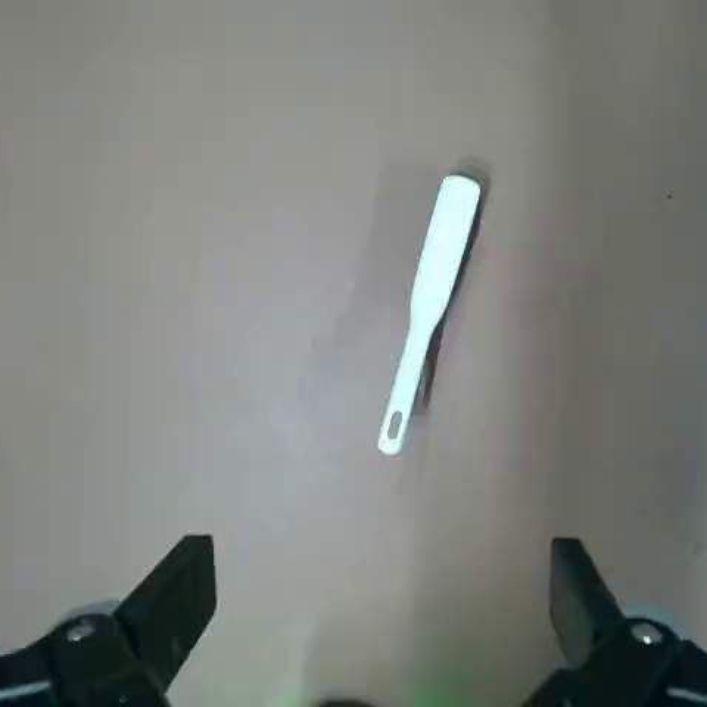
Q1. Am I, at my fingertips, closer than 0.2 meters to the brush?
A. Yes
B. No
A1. B.

